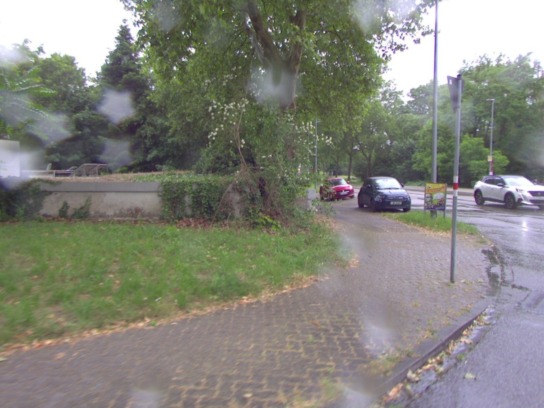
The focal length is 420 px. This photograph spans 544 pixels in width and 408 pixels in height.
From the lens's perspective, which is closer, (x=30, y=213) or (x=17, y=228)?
(x=17, y=228)

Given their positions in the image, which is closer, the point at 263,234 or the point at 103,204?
the point at 263,234

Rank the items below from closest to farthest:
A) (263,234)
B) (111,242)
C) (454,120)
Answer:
1. (111,242)
2. (263,234)
3. (454,120)

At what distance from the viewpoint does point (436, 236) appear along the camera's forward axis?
10797mm

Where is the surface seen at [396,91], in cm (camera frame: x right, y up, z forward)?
(2235, 1951, 7497)

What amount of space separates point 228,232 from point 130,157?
1217 inches

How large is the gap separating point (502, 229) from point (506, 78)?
42.4 m

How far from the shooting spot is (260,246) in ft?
24.3

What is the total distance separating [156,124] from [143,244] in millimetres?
31527

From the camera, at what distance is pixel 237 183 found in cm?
967

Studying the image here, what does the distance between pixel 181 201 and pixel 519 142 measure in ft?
172

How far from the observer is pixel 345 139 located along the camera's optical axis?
72660 millimetres

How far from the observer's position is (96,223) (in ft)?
28.7

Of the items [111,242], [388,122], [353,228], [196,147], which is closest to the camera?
[111,242]

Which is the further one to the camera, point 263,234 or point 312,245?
point 263,234

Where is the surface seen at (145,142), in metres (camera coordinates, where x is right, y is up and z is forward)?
(-11.19, 5.18, 35.95)

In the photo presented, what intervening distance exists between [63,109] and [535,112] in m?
49.8

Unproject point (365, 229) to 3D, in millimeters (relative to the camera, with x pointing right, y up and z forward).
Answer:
(2590, -685, 11783)

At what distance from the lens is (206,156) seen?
11.4 meters

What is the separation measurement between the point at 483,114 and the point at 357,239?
156 feet

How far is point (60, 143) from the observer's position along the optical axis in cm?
3666

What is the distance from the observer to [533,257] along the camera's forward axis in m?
8.52

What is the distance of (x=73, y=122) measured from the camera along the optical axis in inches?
1426
